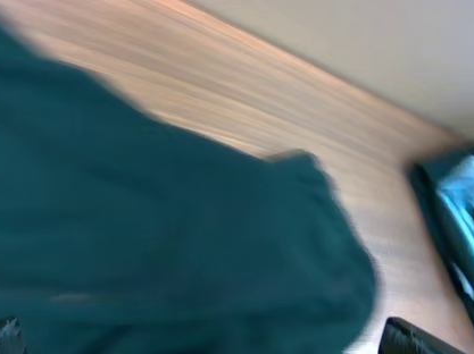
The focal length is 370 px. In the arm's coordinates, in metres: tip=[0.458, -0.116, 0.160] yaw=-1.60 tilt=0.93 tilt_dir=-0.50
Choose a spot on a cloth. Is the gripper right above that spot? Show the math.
Cloth: pixel (125, 227)
Going straight down, the gripper lands at: (62, 332)
Gap right in the image ~ 0.035 m
Gap up in the image ~ 0.074 m
Image right, in the arm's axes = (cos(yaw), sin(yaw)) = (cos(-1.60), sin(-1.60)) = (-0.029, -1.000)
Image up, in the arm's axes = (-sin(yaw), cos(yaw)) = (1.000, -0.029)
Move = gap right * image right + gap up * image up = 0.035 * (-0.029, -1.000) + 0.074 * (1.000, -0.029) = (0.073, -0.037) m
Target = tip + move = (0.458, -0.116) + (0.073, -0.037) = (0.531, -0.153) m
Distance to move = sqrt(0.073**2 + (-0.037)**2) = 0.082 m
Lined up (within 0.02 m)? 0.082 >= 0.02, so no
